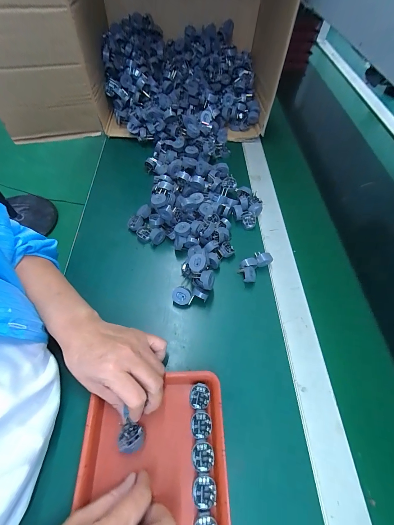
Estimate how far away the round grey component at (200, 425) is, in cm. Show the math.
Opposite edges: (201, 410), (201, 440)
True size ≈ 3.5 cm
Apparent size = 440 − 410 = 30 px
Focal length ≈ 240 px
Depth = focal length × true size ÷ apparent size = 240 × 3.5 ÷ 30 = 28.0 cm
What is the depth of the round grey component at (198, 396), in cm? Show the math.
Opposite edges: (199, 382), (199, 410)
True size ≈ 3.5 cm
Apparent size = 410 − 382 = 28 px
Depth = focal length × true size ÷ apparent size = 240 × 3.5 ÷ 28 = 30.0 cm
